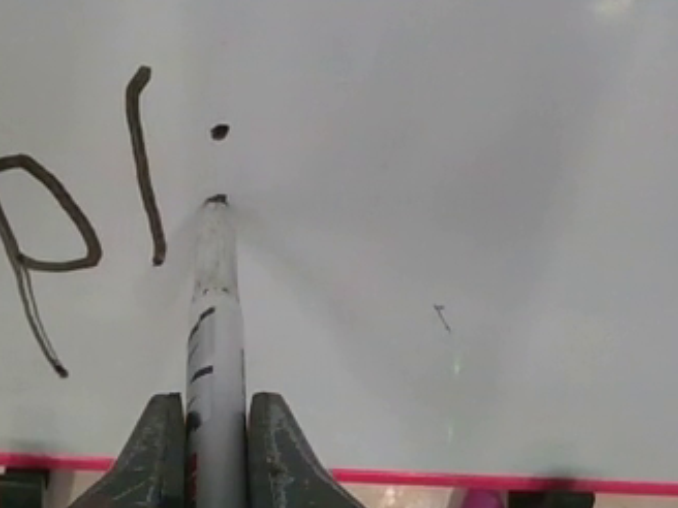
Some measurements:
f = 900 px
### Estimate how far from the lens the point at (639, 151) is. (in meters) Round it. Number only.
0.18

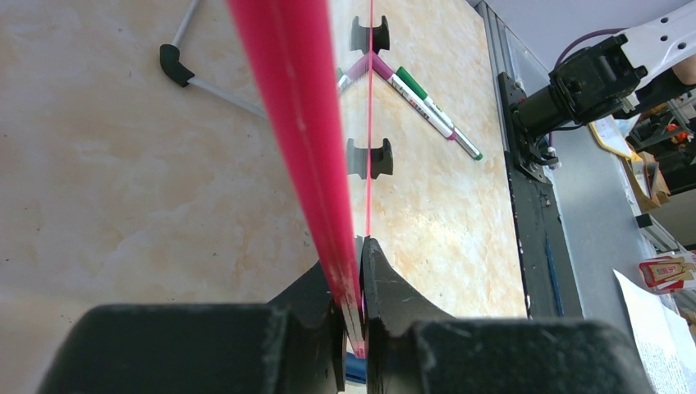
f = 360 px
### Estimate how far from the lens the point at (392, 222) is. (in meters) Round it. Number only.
0.29

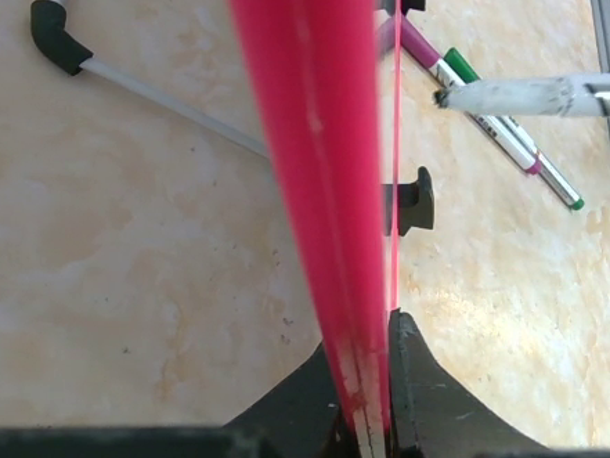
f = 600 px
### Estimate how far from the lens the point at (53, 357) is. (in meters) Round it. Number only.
0.17

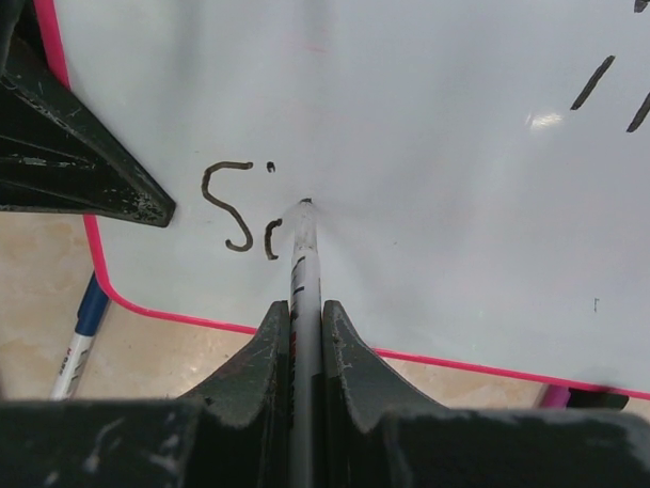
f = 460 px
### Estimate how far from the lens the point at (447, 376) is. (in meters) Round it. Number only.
0.28

